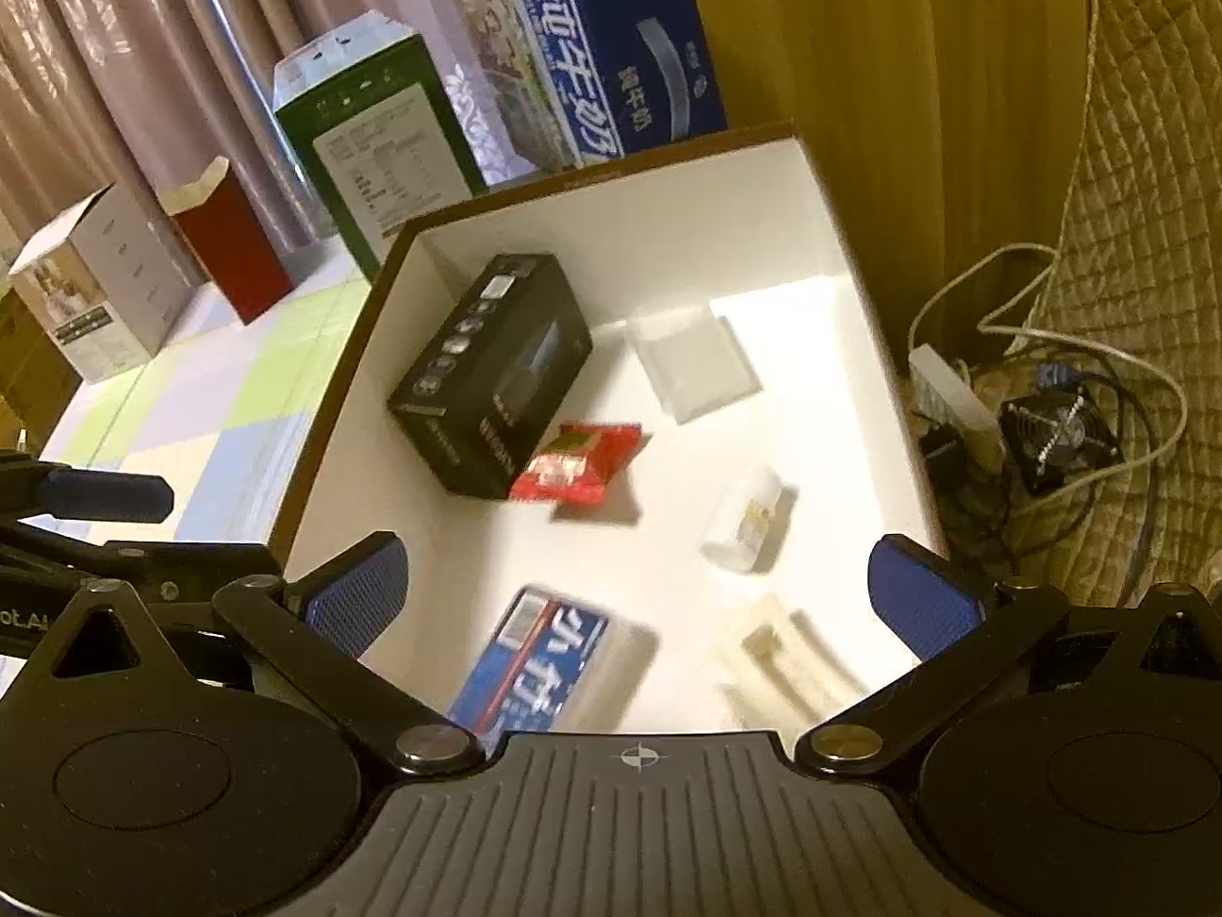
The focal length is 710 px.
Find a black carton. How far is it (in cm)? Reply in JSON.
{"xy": [486, 387], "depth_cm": 36.1}
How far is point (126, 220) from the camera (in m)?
0.643
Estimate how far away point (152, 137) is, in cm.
132.4
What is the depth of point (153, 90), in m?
1.254
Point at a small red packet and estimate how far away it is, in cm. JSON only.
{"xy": [574, 468], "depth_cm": 35.1}
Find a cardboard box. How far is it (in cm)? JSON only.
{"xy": [365, 115], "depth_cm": 47.2}
